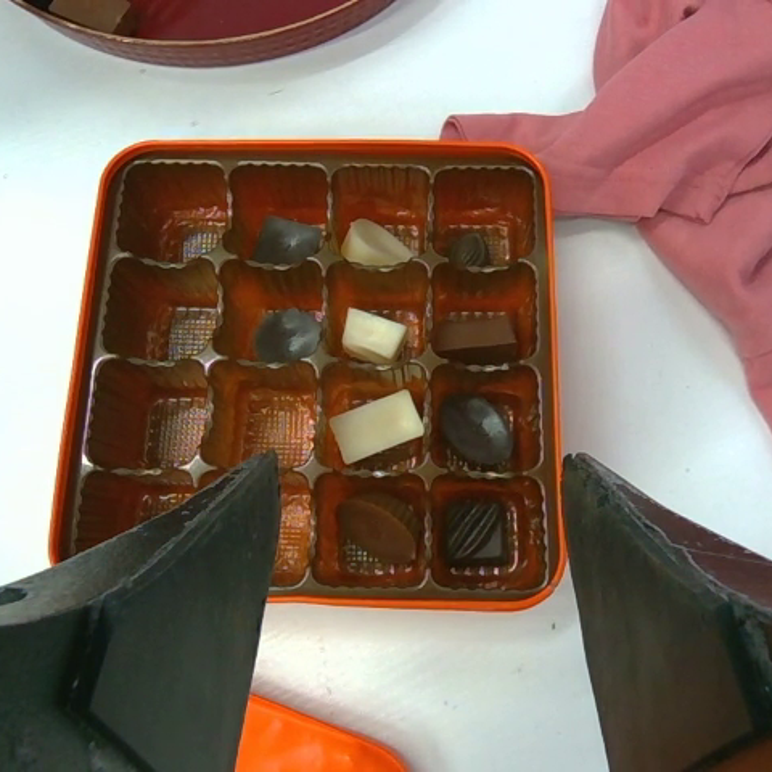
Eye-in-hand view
How far forward until the jaws are level with the orange gridded tin at x=180, y=406? Use inches.
I'd say 3.9 inches.
what's the forward distance to the chocolate at x=473, y=427 from the fingertips along the tool axis
Use inches.
3.5 inches.
Does reaching the orange gridded tin at x=180, y=406 mean moving the hand left or right?
I'd say left.
Which side would I find the chocolate at x=473, y=427 on relative to my fingers, left or right?
Confirmed: right.
